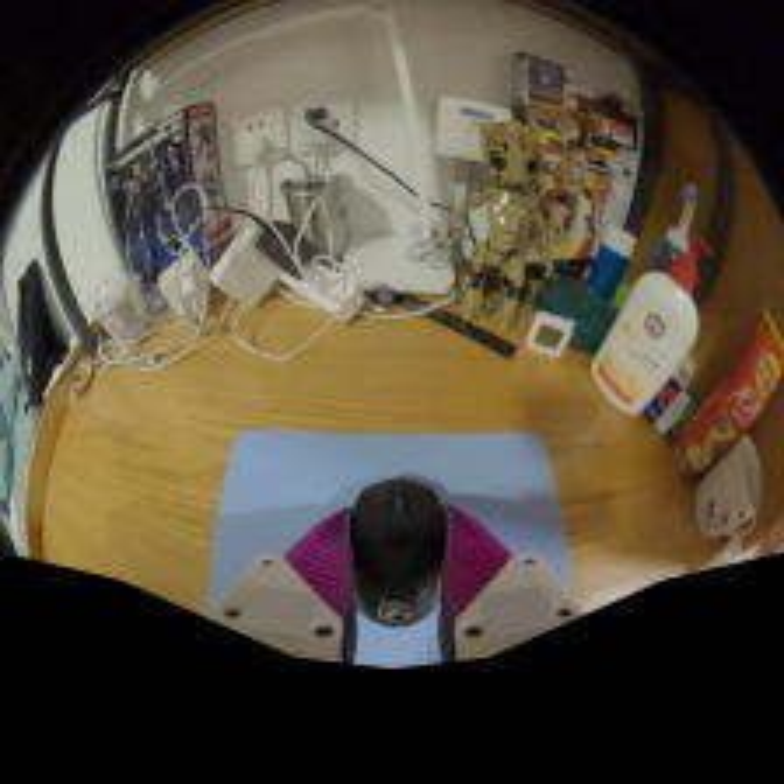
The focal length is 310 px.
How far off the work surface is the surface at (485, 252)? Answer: Approximately 7.2 centimeters.
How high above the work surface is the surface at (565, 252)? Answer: Approximately 5.8 centimeters.
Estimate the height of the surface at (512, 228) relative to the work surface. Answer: Approximately 10.2 centimeters.
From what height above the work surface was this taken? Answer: Approximately 21.6 centimeters.
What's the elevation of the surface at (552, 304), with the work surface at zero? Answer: Approximately 3.7 centimeters.
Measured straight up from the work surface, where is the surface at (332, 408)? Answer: Approximately 0.0 centimeters.
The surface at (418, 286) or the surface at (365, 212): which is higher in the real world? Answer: The surface at (365, 212).
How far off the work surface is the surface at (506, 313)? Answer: Approximately 1.8 centimeters.
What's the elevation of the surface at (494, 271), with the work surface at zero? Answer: Approximately 5.5 centimeters.
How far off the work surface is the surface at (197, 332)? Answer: Approximately 0.0 centimeters.
